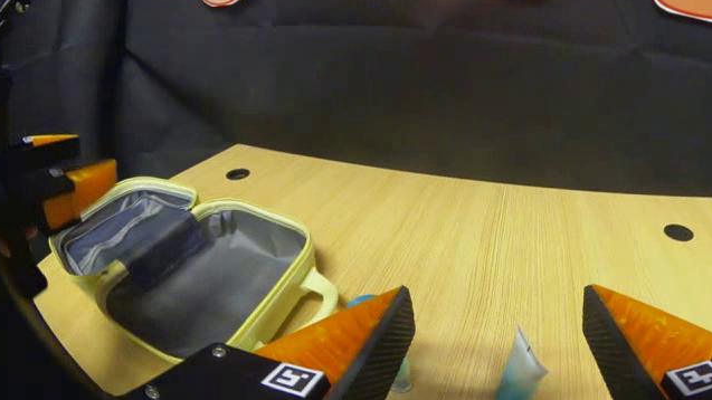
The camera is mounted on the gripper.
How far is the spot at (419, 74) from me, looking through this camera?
approximately 21.7 in
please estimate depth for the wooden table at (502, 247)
approximately 19.1 in
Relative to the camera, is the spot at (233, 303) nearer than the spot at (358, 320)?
no
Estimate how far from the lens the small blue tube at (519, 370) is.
approximately 9.1 in
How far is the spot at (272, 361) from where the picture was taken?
approximately 3.9 in
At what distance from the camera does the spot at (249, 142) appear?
approximately 34.1 in
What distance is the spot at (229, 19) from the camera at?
approximately 26.5 in
